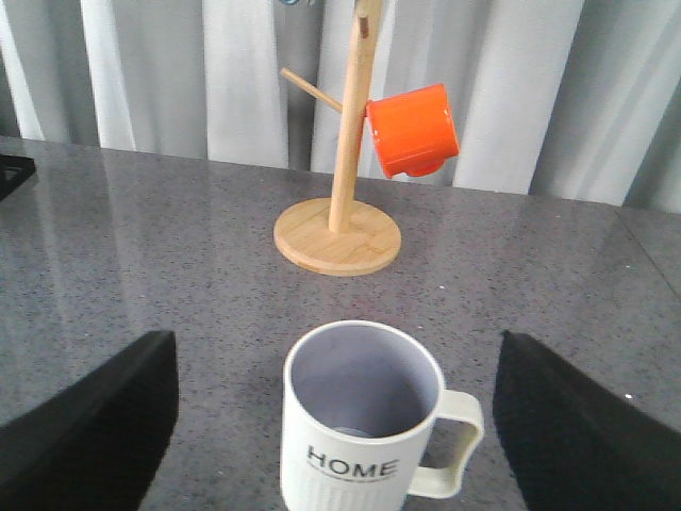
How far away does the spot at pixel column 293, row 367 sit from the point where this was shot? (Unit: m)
0.27
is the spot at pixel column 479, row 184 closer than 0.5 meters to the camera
No.
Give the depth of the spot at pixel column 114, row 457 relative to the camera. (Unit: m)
0.08
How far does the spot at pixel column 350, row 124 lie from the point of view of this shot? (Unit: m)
0.46
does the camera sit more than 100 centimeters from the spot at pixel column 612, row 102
No.
